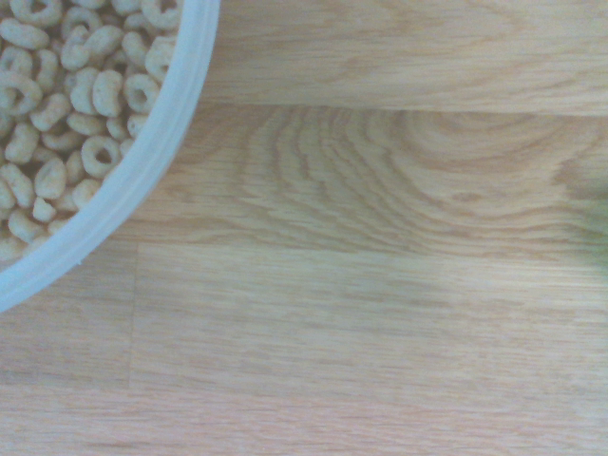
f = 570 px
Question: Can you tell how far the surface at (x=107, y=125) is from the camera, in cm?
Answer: around 17.8 centimeters

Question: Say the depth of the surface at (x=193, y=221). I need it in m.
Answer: around 0.204 meters

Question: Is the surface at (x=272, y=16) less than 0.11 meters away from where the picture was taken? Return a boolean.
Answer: false

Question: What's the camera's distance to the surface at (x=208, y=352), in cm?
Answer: around 20.0 centimeters

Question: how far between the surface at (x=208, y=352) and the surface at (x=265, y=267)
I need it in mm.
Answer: around 35 millimeters

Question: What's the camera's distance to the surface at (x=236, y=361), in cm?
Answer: around 20.0 centimeters

